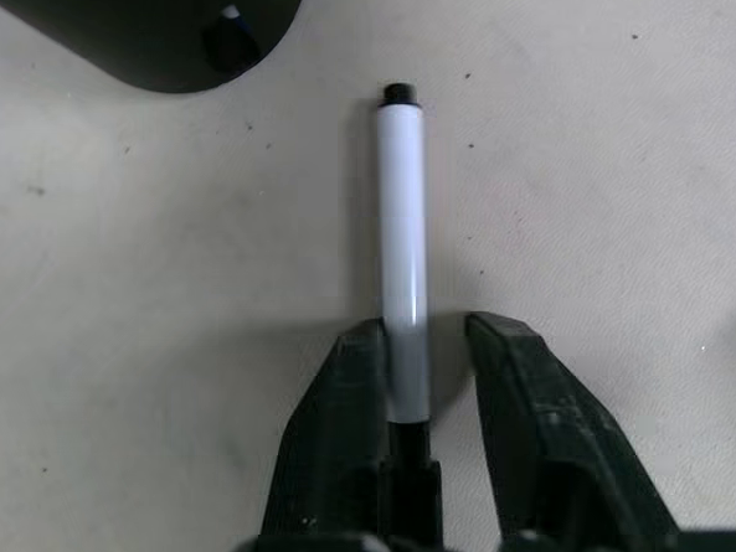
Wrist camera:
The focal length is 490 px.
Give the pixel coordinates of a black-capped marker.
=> x=401, y=247
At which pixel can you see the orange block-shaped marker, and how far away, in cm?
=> not visible
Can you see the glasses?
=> no
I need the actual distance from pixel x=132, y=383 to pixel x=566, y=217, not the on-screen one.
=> 10.5 centimetres
